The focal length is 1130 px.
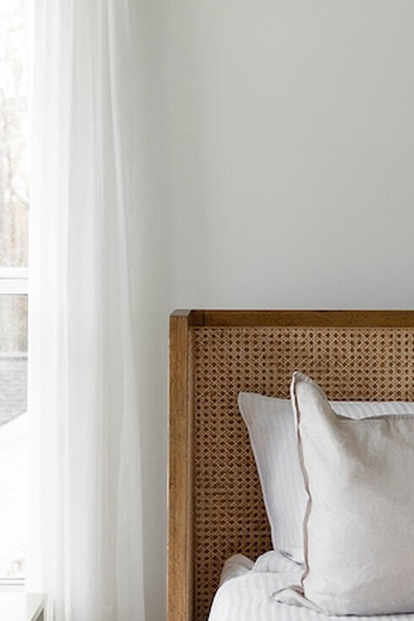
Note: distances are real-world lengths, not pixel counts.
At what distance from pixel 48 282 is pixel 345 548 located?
34.4 inches

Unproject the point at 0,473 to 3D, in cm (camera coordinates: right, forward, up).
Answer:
(-49, 277, -39)

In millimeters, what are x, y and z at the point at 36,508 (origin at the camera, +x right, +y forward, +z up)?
(-372, 2531, -430)

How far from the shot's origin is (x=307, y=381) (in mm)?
2241

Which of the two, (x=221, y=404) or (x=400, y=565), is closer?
(x=400, y=565)

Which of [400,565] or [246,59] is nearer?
[400,565]

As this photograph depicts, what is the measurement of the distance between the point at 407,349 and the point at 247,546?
1.82 ft

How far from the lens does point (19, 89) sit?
271 centimetres

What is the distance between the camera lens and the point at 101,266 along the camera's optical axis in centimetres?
249

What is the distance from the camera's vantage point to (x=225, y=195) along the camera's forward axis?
8.51 feet

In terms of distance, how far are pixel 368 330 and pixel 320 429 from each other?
38 centimetres

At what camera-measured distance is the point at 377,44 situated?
8.38 ft

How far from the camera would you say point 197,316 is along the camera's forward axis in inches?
97.1

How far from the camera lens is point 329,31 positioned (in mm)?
2556

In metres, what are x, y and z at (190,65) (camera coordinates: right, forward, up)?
(-0.04, 2.58, 0.57)

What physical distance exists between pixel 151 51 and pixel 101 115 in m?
0.22

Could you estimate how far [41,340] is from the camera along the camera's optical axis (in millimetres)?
2495

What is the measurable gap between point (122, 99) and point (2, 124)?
14.7 inches

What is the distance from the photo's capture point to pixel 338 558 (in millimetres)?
2081

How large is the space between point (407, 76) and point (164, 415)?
959mm
